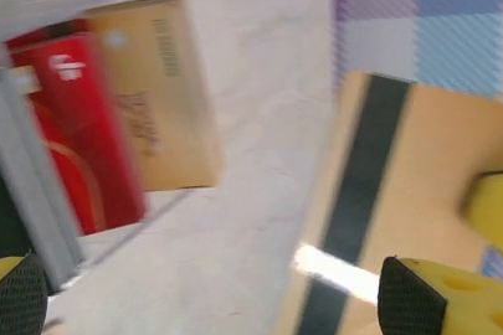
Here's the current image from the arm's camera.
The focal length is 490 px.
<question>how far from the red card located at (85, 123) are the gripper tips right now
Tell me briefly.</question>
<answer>Close to 11.2 centimetres.</answer>
